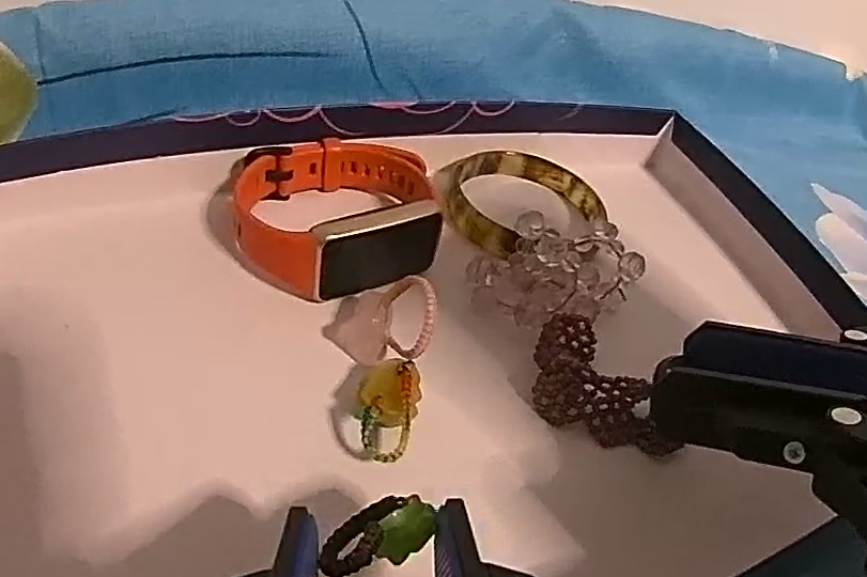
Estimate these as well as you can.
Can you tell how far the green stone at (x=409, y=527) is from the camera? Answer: 0.124 metres.
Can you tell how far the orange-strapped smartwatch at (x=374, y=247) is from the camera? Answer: 0.185 metres.
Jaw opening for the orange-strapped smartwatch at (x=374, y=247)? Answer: 0.060 metres.
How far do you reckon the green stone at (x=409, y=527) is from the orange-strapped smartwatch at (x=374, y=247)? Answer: 0.089 metres.
